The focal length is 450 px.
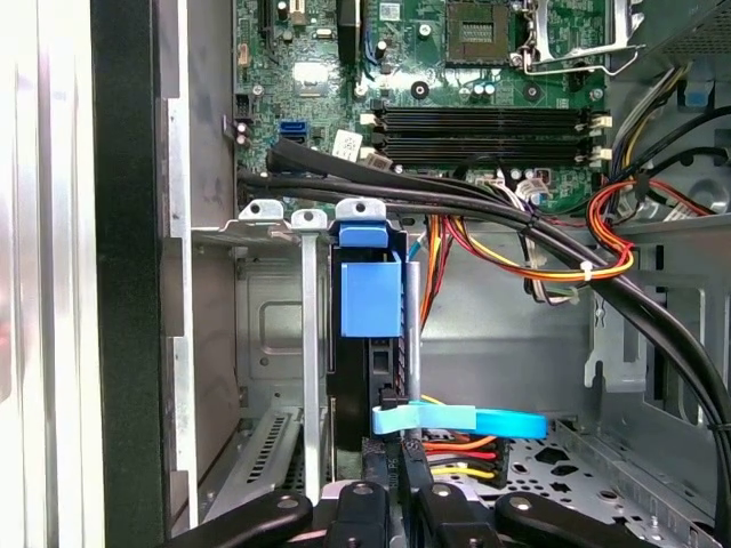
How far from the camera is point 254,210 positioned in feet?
0.52

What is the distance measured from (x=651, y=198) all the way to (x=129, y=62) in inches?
11.57

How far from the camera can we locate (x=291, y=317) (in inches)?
12.29

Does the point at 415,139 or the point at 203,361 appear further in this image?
the point at 415,139

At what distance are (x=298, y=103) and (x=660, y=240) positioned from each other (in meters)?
0.23

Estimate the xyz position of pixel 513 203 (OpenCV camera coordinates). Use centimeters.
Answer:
(8.4, -4.3, 25.7)

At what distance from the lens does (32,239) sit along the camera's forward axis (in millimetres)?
307

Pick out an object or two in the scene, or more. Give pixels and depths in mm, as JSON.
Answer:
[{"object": "blue-framed silver-grey metal disk", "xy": [371, 301], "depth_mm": 157}]

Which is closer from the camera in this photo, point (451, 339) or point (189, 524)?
point (189, 524)

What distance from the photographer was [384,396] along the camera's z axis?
0.16 metres

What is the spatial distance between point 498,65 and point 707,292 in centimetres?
18.4

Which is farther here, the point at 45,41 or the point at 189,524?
the point at 45,41

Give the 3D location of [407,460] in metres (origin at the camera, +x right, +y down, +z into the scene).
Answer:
(0.013, 0.056, 0.138)

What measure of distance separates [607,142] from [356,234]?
22.0cm

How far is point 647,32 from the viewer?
10.57 inches

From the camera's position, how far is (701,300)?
0.22 m

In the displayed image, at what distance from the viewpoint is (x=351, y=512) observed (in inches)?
3.99

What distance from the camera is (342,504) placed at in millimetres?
106
